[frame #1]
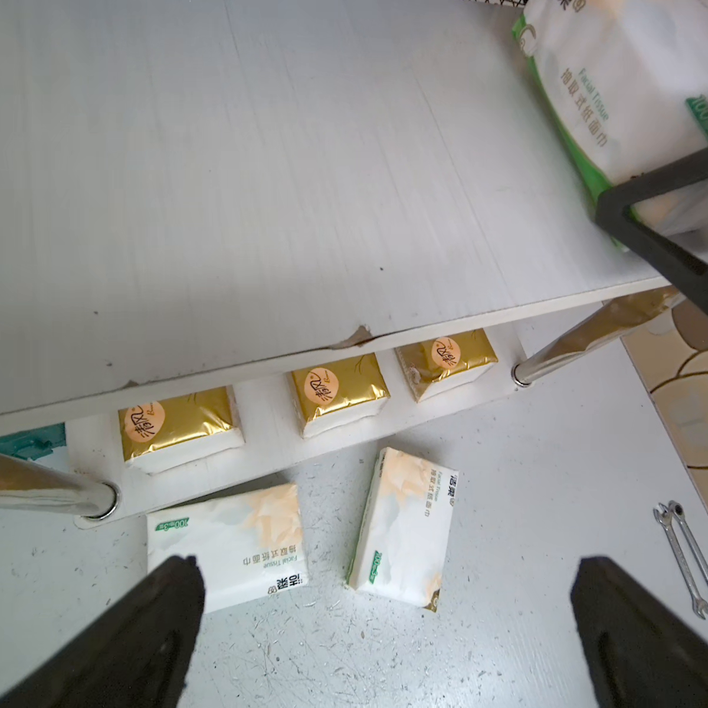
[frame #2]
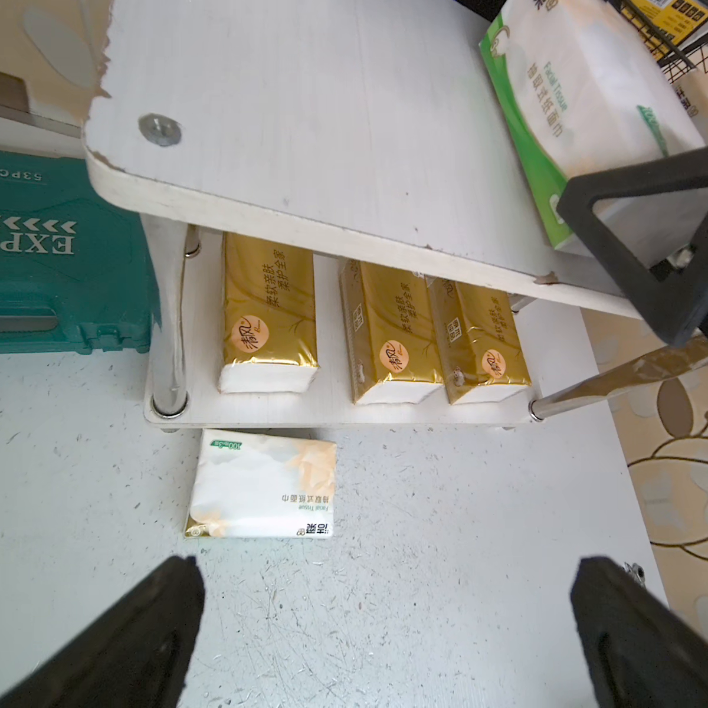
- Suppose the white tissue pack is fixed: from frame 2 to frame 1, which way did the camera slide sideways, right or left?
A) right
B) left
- B)
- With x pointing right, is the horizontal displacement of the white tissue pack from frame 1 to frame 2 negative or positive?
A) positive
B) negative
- B)
